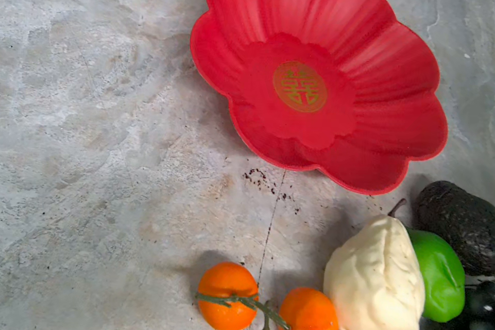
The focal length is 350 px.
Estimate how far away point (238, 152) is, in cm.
31.4
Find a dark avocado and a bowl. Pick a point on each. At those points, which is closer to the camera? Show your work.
Dark avocado: at (456, 215), depth ≈ 28.6 cm
Bowl: at (325, 75), depth ≈ 37.6 cm
Compare the depths: 28.6 < 37.6
Closer: dark avocado
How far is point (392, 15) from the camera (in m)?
0.369
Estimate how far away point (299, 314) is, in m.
0.232
